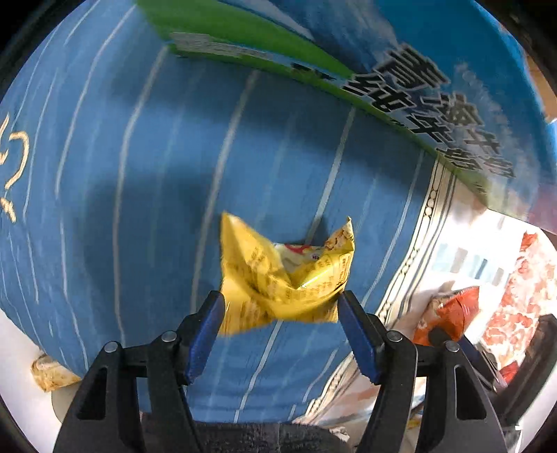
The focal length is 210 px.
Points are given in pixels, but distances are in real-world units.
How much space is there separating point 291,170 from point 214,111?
54mm

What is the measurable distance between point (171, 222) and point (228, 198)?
37 millimetres

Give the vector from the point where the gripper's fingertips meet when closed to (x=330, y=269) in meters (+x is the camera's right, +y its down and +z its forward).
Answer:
(0.025, -0.019, -0.028)

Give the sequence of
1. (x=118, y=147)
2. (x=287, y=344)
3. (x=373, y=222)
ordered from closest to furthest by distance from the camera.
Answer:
(x=118, y=147) → (x=373, y=222) → (x=287, y=344)

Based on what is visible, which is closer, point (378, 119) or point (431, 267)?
point (378, 119)

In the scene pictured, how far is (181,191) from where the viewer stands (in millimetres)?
106

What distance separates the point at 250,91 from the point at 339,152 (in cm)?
6.1

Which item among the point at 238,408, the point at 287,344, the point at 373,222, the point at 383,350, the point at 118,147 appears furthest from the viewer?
the point at 238,408

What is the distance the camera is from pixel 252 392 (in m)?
0.170

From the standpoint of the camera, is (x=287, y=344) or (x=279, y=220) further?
(x=287, y=344)

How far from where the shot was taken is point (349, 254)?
0.105 meters

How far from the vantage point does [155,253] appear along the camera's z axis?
11.4 centimetres

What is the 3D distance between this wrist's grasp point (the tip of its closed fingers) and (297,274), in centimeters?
3.0

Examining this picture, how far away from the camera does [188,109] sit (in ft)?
0.304

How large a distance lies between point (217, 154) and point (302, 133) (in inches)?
1.85

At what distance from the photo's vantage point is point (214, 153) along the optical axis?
4.06 inches

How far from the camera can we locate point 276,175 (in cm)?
11.2

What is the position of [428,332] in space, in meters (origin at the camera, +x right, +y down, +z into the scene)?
(0.162, 0.104, 0.174)

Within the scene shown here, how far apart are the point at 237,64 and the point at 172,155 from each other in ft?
0.206

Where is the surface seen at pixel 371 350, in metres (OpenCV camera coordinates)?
(0.033, 0.041, 0.065)

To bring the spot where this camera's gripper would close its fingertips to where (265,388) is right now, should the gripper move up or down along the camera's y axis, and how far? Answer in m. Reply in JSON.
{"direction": "down", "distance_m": 0.113}

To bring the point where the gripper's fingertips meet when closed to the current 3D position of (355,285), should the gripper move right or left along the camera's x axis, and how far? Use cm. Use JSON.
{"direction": "right", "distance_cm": 5.5}

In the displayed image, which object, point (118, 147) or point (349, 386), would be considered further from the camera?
point (349, 386)

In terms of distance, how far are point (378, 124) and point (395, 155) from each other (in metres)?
0.024

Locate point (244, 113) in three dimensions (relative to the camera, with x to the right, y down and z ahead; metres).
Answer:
(-0.019, -0.065, 0.099)

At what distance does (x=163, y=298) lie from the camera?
12.4 centimetres

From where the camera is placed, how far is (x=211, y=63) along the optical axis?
0.279 feet
